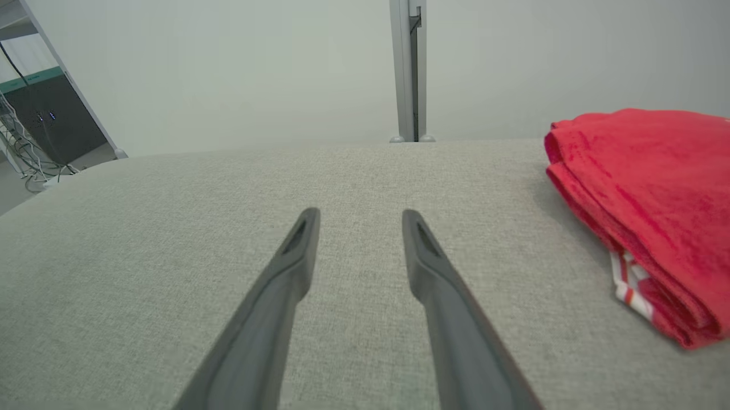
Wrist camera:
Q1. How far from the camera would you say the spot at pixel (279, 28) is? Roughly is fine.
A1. 23 inches

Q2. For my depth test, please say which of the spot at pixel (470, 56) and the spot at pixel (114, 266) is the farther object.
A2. The spot at pixel (470, 56)

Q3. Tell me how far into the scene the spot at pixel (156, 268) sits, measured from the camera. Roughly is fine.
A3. 9 inches

